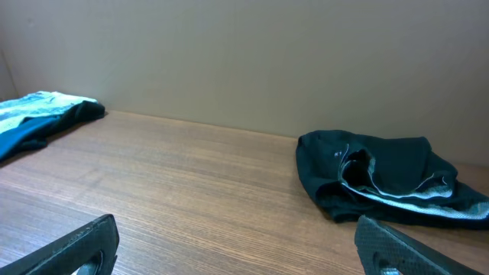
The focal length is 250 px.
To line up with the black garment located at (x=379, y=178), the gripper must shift right.
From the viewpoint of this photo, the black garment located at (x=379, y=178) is 41.4 centimeters away.
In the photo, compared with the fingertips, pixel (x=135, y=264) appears lower.
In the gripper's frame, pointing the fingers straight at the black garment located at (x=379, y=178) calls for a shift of 22.8 centimeters right and 16.4 centimeters down.
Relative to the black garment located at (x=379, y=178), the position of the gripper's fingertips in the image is lower.
